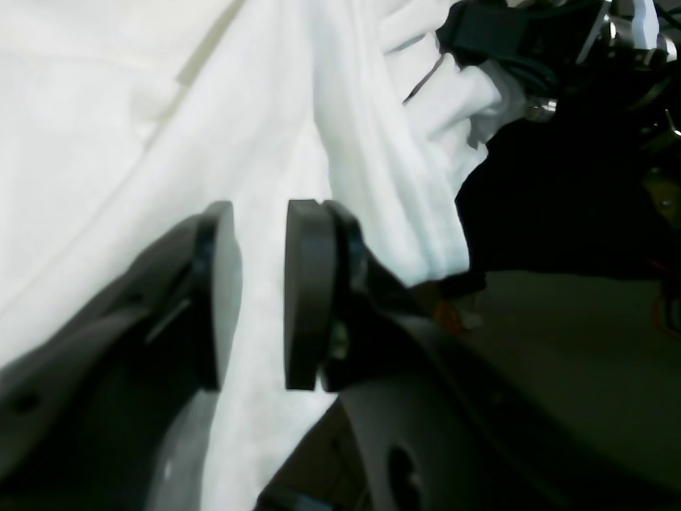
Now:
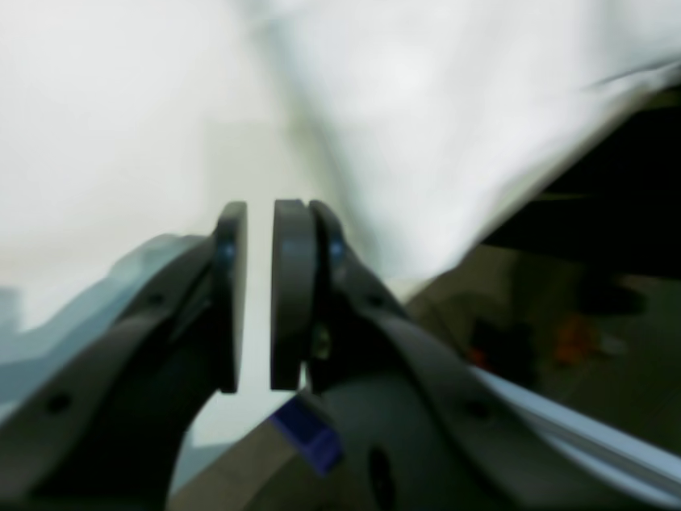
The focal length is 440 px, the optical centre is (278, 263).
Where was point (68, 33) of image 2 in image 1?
out of view
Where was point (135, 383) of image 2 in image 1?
on the gripper
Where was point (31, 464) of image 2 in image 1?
on the gripper
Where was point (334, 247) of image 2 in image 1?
on the gripper
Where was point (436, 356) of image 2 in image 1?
on the gripper
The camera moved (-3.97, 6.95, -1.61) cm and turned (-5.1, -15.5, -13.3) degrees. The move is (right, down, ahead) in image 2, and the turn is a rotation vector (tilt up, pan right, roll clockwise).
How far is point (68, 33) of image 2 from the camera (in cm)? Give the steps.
Same point in image 1: out of view, so can't triangulate
Depth: about 12.2 cm
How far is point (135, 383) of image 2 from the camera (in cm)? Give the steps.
Same point in image 1: it moves with the camera, so can't triangulate
Depth: about 7.0 cm
